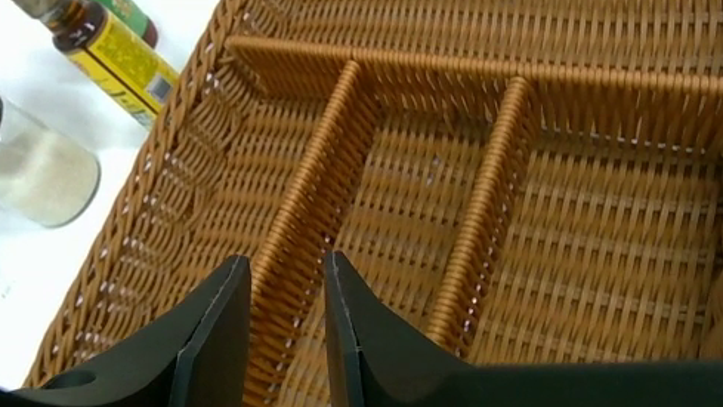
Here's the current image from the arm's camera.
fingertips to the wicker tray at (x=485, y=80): 16 cm
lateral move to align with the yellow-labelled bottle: 12 cm left
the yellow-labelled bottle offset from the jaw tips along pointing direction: 20 cm
